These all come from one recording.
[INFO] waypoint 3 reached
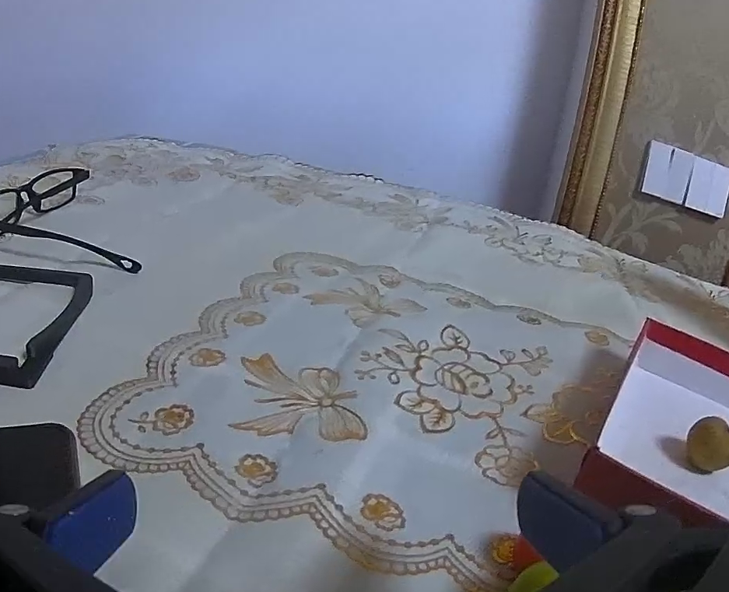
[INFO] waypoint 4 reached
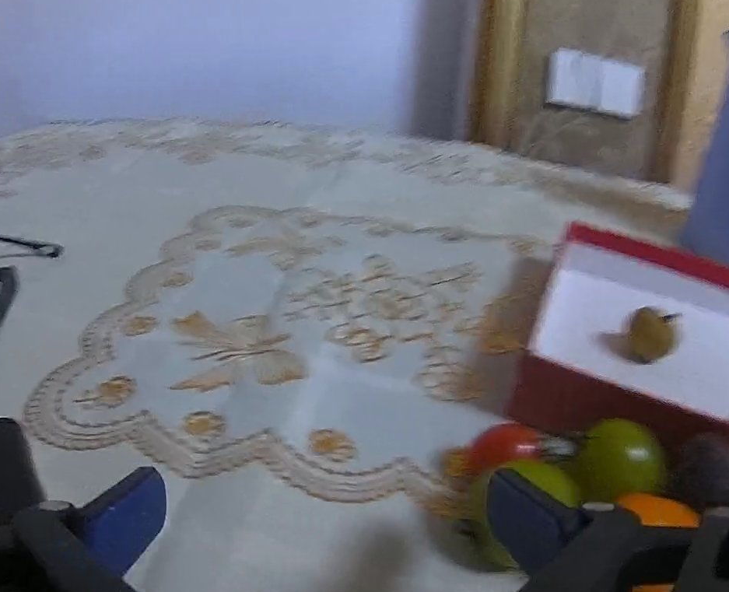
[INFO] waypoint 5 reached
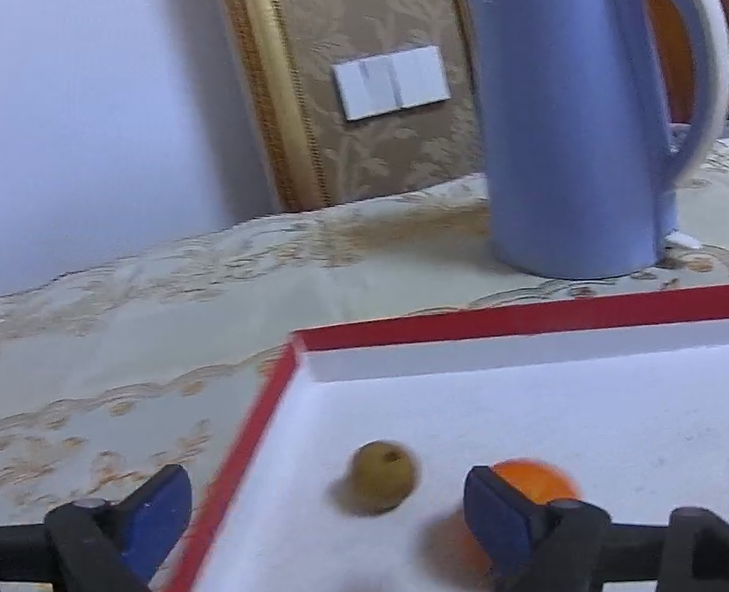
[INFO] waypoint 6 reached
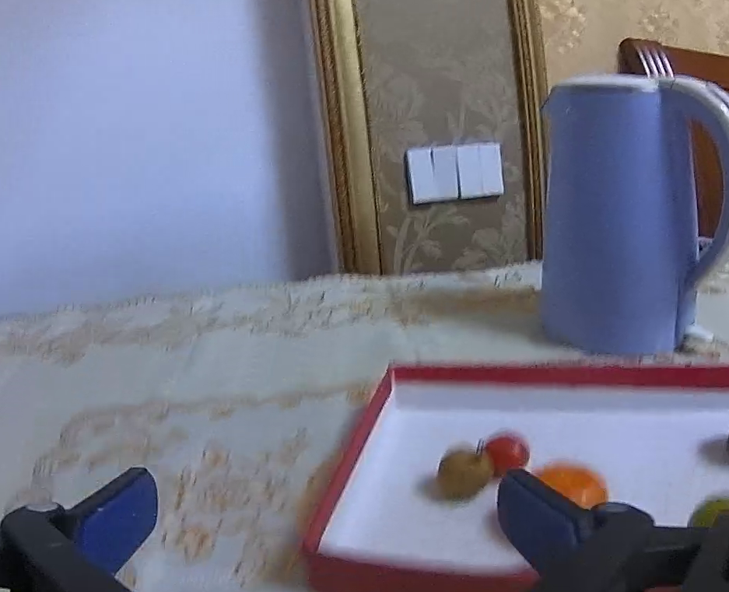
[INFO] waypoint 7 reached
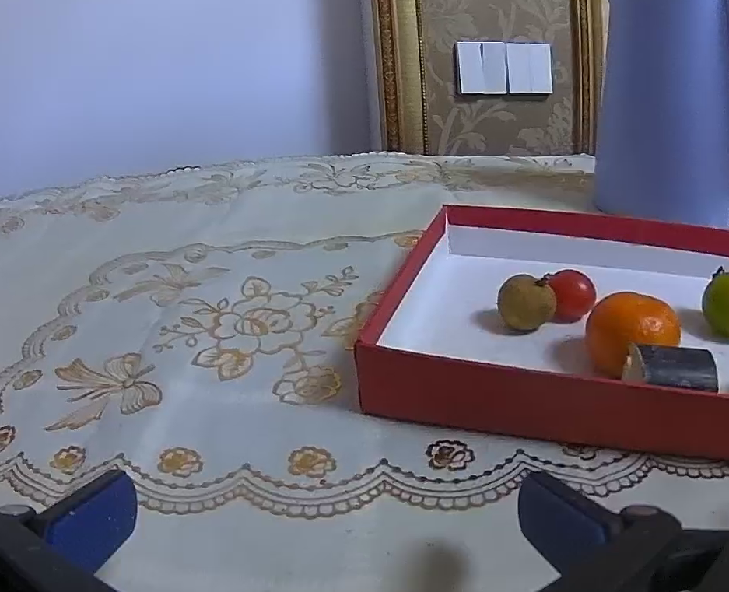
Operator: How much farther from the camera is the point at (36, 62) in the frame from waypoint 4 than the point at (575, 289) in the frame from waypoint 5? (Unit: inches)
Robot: 19.1 inches
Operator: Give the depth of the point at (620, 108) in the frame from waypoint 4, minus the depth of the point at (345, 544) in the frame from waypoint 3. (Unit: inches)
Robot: 28.4 inches
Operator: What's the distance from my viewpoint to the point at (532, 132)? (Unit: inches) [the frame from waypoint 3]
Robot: 37.6 inches
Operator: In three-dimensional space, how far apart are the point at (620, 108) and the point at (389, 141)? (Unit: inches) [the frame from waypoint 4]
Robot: 19.6 inches
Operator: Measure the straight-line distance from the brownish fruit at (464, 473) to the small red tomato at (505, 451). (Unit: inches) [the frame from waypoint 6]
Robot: 1.2 inches
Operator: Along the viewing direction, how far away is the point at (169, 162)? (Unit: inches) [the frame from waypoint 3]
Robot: 25.8 inches
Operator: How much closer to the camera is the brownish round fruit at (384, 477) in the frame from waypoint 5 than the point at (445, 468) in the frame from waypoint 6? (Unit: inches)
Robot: 3.0 inches
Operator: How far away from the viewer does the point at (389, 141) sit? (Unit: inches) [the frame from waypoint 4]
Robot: 26.8 inches
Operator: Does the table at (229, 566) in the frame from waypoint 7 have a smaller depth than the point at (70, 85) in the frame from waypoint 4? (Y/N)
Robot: Y
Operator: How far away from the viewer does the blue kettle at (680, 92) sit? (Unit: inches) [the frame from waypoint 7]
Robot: 15.4 inches
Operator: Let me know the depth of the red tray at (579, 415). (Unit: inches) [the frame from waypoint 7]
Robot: 8.0 inches
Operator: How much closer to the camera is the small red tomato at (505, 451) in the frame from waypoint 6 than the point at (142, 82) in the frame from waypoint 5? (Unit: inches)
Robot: 20.8 inches
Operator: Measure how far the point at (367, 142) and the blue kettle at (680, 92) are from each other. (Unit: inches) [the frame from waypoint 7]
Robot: 27.1 inches
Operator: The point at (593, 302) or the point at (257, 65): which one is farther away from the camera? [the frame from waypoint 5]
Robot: The point at (257, 65)
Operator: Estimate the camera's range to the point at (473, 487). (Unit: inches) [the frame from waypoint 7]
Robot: 7.8 inches
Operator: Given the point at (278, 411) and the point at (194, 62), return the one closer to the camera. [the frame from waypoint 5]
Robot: The point at (278, 411)
